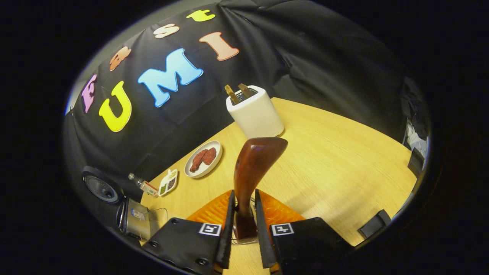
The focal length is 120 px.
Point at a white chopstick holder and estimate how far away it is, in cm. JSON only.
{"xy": [255, 112], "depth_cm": 29.5}
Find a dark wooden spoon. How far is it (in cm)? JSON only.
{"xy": [256, 156], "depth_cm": 7.6}
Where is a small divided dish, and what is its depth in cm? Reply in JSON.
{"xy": [168, 182], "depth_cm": 48.9}
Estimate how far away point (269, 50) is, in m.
0.62
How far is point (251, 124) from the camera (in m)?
0.32
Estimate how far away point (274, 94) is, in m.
0.83
